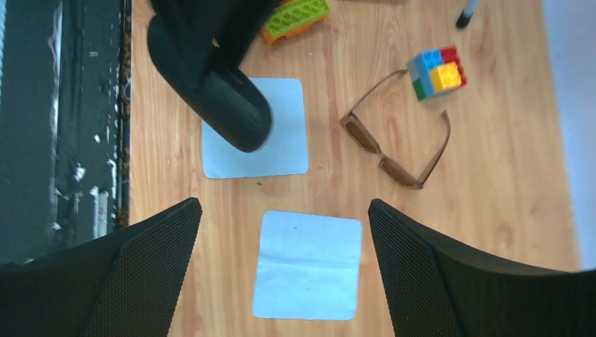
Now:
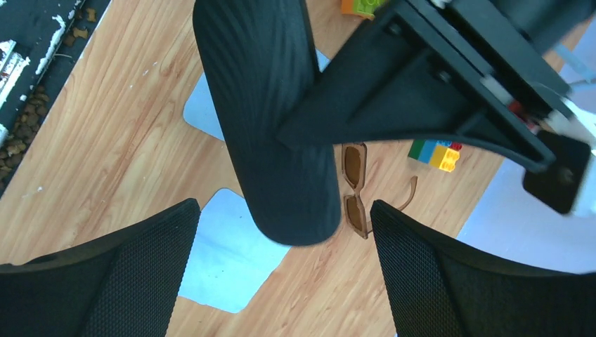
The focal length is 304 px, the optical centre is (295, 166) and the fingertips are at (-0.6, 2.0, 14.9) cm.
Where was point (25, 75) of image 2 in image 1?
[109, 202]
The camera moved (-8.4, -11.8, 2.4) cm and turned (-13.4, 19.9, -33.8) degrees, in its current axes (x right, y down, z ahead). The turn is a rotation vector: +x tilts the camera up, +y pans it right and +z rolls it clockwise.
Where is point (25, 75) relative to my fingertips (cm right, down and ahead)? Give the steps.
In image 1: (109, 202)
Lens distortion: small
Without the rotation = (109, 202) rotated by (13.4, -19.9, 33.8) degrees = (-53, -63)
Shift in y = -63 - 75 = -138 px
Pixels from centre = -63 - 166 = -229 px
Depth = (focal length * move down - pixels from centre * move ahead) / shift = (304 * (-11.8) - (-229) * 2.4) / (-138) = (-3587.2 - (-549.6)) / (-138) = -3037.6 / (-138) = 22.0 cm
Right of the camera ~ -19.8 cm
Down from the camera ~ -6.7 cm
From the fingertips = (right, down, depth) - fingertips = (-19.8, -6.7, 22.0) - (-0.6, 2.0, 14.9) = (-19.2, -8.7, 7.1) cm
Would the fingertips close on that exact spot? no
